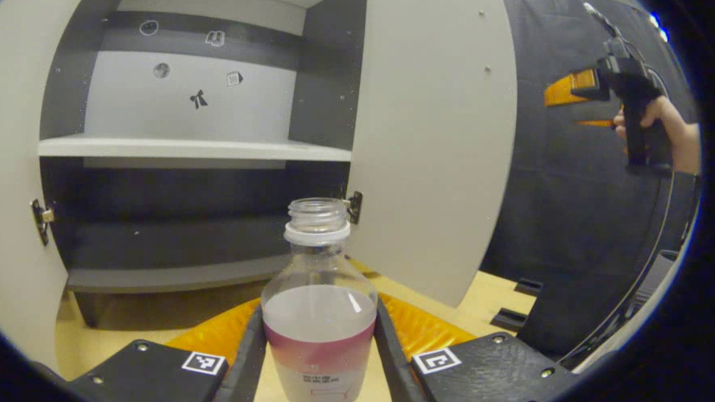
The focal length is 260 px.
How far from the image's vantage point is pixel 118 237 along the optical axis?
0.316m

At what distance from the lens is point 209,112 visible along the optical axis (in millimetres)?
488

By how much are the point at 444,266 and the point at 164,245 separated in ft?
1.449

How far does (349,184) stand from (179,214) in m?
0.388

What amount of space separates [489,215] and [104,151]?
1.499 ft

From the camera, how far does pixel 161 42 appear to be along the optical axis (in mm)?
333

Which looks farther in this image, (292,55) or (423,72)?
(292,55)

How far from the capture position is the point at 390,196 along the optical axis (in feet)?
1.253

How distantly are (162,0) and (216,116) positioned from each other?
38.2 cm

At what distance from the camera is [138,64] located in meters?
0.322

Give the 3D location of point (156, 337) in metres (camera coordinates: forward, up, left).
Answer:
(0.258, -0.264, 0.291)

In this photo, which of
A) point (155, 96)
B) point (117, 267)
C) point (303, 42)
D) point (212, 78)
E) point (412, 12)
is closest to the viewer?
point (117, 267)

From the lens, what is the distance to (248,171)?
56.4 cm

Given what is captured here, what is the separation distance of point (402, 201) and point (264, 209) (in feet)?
1.226

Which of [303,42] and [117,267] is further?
[303,42]

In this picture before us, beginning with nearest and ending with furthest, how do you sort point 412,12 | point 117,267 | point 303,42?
point 117,267, point 412,12, point 303,42

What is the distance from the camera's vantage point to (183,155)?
24.7 centimetres

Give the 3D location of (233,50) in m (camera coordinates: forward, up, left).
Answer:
(0.460, 0.405, 0.282)

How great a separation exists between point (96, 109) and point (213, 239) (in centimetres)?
42.3

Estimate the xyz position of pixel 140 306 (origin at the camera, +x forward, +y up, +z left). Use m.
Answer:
(0.302, -0.239, 0.366)

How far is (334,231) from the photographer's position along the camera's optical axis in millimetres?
118

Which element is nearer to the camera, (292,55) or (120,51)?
(120,51)

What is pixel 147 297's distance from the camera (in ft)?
1.087
